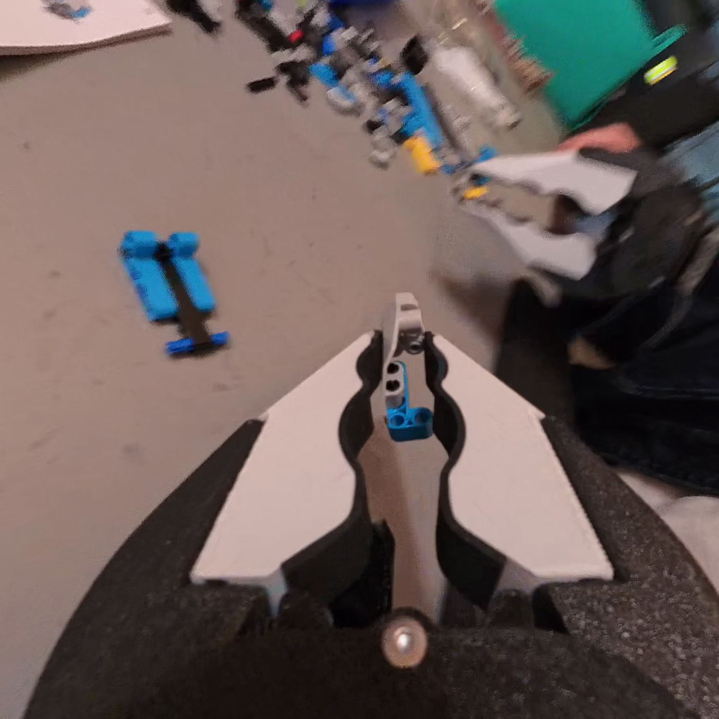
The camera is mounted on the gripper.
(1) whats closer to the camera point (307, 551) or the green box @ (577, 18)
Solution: It looks like point (307, 551) is nearer.
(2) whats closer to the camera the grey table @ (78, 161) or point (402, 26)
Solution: It looks like the grey table @ (78, 161) is nearer.
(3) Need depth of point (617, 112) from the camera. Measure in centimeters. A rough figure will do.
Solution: It's roughly 104 cm from the lens.
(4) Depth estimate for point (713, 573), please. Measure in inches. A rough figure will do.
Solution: 9 in.
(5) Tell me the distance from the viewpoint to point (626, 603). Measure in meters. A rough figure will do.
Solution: Looks like 0.05 m.
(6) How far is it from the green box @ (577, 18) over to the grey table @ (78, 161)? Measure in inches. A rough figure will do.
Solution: I'd say 53 in.
